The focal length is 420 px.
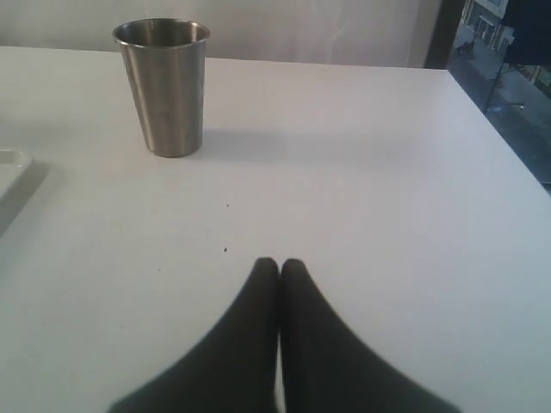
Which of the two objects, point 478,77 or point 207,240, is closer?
point 207,240

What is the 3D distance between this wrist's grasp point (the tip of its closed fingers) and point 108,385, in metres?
0.183

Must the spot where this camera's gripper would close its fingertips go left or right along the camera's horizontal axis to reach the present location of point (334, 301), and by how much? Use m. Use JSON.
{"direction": "right", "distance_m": 0.041}

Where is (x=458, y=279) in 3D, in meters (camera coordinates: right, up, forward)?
(0.141, -0.070, 0.328)

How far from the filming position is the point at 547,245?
363 millimetres

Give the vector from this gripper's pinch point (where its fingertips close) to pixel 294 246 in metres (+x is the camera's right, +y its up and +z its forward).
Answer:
(0.015, -0.015, 0.231)

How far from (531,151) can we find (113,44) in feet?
6.330

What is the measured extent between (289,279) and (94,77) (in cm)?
62.4

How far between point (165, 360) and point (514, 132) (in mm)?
2296

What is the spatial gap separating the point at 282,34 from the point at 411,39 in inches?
9.00

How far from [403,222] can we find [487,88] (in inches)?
97.87

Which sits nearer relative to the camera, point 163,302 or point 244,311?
point 244,311

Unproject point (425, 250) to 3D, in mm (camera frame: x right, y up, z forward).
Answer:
(125, -52, 352)

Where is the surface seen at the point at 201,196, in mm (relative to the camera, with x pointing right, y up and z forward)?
(-69, -8, 403)

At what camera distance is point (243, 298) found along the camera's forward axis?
0.092m

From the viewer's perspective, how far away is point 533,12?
1637 millimetres

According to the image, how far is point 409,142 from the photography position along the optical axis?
1.652 ft

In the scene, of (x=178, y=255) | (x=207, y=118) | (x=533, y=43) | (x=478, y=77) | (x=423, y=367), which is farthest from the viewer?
(x=478, y=77)

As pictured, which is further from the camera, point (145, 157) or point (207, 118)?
point (207, 118)

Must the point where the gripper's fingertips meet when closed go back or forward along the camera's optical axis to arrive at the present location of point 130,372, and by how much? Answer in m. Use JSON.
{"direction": "forward", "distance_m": 0.137}

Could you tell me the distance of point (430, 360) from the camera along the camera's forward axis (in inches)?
10.65

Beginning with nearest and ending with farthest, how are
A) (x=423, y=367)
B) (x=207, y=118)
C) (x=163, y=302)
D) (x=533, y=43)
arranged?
(x=423, y=367) → (x=163, y=302) → (x=207, y=118) → (x=533, y=43)

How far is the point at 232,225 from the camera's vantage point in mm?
370

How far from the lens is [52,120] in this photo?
0.518m

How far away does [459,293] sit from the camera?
0.316 metres

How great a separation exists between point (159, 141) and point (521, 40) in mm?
1751

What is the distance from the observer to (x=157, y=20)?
437 mm
